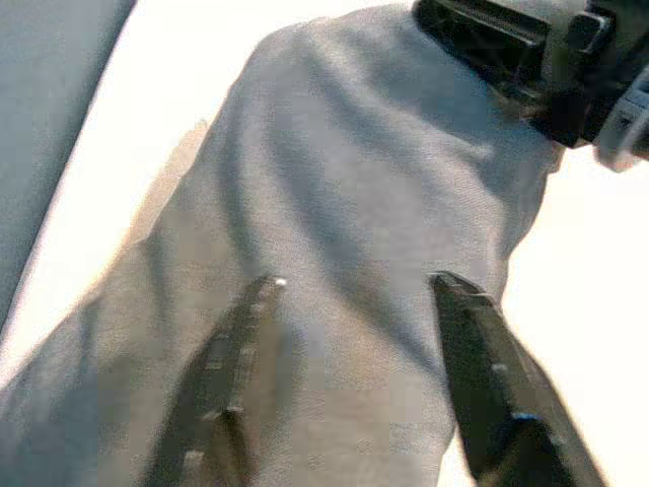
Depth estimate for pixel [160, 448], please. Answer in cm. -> About 6.7 cm
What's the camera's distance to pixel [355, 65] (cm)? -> About 21.0 cm
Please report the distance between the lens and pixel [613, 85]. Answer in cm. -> About 16.2 cm
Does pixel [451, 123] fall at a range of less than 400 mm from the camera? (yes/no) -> Yes
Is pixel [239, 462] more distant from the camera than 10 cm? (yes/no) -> No
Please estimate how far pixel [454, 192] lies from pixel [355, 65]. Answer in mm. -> About 86 mm
